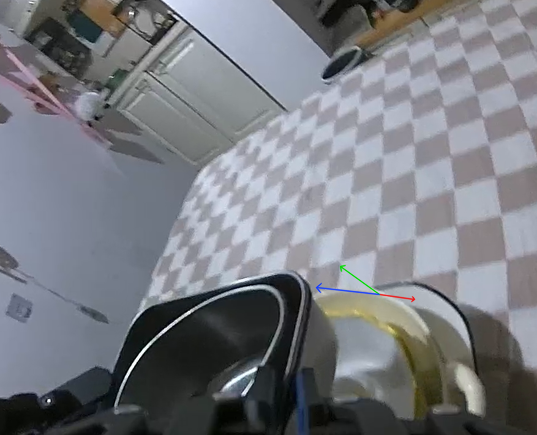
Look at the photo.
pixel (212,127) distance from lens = 9.3 ft.
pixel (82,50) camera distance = 10.4 ft.
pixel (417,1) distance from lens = 6.1 ft.
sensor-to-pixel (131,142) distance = 4.5 ft.
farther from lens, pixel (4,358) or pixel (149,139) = Pixel (149,139).
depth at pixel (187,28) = 7.5 ft.
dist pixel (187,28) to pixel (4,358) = 6.3 ft.
